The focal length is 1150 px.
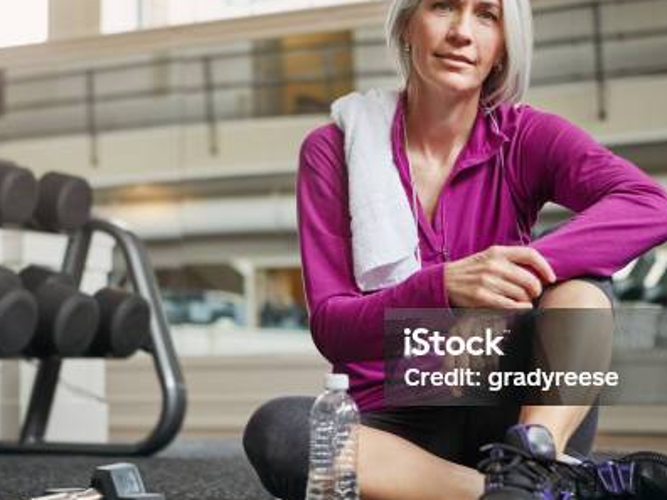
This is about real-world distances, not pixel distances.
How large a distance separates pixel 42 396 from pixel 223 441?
1020 millimetres

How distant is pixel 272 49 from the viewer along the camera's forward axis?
535 cm

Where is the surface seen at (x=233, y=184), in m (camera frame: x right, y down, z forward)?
(-0.54, -0.35, 6.20)

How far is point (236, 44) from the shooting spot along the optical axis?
4.81m

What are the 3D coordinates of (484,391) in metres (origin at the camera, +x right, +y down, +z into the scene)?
(0.20, 0.19, 1.57)

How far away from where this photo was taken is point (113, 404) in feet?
16.1

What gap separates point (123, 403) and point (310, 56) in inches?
68.5

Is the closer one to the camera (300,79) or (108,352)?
(108,352)

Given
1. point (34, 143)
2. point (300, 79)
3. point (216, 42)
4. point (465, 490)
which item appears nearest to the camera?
point (465, 490)

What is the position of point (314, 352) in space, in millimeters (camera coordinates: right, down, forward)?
(-77, 409, 4593)

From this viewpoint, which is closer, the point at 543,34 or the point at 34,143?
the point at 543,34

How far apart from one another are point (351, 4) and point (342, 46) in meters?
0.60

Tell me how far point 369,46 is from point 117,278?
161 cm

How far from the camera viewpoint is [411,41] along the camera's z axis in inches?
66.3

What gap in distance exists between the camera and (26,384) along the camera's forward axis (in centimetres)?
366

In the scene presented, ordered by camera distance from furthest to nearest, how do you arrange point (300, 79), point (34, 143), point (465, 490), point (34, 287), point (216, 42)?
point (34, 143) > point (300, 79) > point (216, 42) > point (34, 287) > point (465, 490)

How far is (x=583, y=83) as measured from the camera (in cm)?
507

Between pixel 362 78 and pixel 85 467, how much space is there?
290cm

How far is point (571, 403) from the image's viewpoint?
1.49m

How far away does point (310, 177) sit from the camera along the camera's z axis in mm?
1667

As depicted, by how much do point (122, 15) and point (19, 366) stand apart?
1.76 meters

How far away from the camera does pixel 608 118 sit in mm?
4941

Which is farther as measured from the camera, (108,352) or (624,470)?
(108,352)
